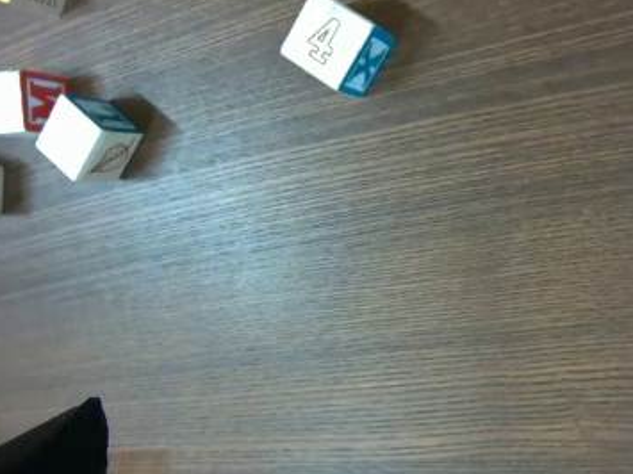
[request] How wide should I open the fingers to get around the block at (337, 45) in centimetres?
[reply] ~3.9 centimetres.
